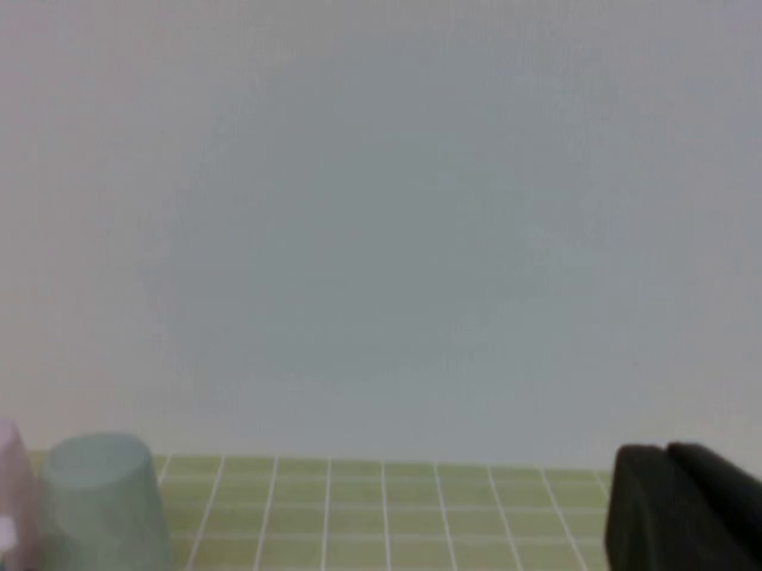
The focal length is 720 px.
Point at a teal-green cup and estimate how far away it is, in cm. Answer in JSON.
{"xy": [105, 503], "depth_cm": 38.7}
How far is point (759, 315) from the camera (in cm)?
63.2
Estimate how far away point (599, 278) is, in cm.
61.8
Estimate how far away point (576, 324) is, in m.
0.633
